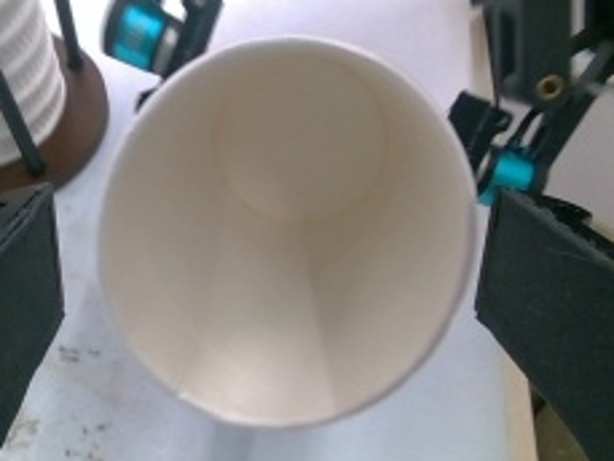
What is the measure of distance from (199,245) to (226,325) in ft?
0.072

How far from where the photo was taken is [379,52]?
0.316 m

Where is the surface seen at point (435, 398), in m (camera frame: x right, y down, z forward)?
(0.046, 0.062, 0.227)

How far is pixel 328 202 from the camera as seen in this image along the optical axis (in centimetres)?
16.1

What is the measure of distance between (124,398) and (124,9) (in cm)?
14.0

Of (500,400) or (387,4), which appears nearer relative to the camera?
(500,400)

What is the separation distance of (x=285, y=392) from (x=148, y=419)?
0.118m

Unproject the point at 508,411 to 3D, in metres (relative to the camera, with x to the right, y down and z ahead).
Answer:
(0.072, 0.066, 0.228)

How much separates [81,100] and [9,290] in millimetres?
208

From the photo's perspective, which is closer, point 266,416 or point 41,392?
point 266,416

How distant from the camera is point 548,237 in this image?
0.304 ft

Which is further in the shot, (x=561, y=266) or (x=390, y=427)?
(x=390, y=427)

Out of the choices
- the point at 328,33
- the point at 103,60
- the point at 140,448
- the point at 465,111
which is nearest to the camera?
the point at 465,111

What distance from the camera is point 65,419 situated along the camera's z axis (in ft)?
0.659

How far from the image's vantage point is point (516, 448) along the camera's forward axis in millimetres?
222

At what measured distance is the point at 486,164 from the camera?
0.149 meters

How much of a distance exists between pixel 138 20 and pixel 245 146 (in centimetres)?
4.3

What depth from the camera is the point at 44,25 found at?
0.724 ft

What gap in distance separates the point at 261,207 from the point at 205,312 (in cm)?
4.7

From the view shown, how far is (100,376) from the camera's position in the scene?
0.210 meters

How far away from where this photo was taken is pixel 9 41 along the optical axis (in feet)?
0.643

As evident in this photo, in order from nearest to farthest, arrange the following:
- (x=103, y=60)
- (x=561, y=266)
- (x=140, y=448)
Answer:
(x=561, y=266) → (x=140, y=448) → (x=103, y=60)

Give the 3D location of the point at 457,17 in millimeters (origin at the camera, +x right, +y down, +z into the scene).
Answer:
(82, -119, 338)
